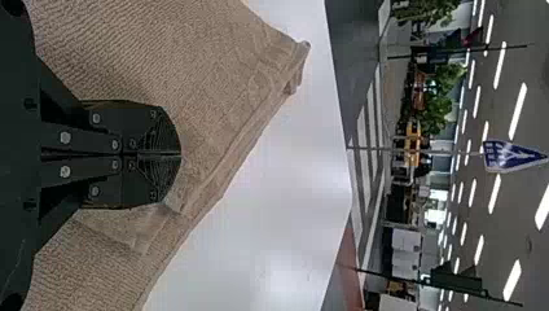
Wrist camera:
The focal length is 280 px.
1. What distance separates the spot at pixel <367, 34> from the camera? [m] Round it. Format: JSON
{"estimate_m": 5.0}
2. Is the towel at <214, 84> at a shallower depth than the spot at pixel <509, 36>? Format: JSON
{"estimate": true}
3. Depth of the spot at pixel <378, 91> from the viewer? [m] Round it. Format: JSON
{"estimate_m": 6.1}
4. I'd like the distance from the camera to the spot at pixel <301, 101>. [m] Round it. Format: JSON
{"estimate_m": 0.5}
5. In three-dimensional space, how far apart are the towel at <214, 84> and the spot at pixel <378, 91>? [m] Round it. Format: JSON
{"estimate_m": 6.5}
